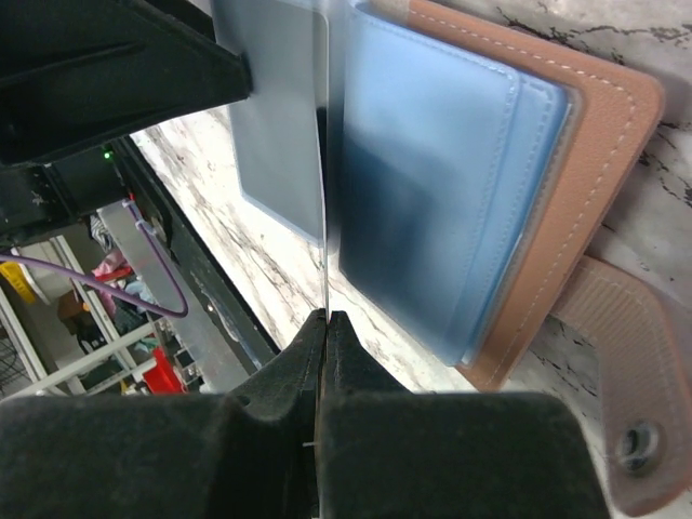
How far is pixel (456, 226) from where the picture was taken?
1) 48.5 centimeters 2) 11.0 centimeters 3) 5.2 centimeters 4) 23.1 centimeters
2) 11.0 centimeters
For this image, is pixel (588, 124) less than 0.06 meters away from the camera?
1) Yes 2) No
2) No
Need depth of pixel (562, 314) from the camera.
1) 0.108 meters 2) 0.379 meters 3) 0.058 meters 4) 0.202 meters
1) 0.108 meters
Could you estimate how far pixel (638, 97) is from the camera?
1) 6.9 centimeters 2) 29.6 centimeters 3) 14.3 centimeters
1) 6.9 centimeters
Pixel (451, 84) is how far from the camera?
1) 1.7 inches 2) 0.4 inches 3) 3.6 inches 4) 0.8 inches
3) 3.6 inches
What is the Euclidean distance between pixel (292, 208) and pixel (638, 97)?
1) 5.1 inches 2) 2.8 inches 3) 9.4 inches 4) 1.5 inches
1) 5.1 inches
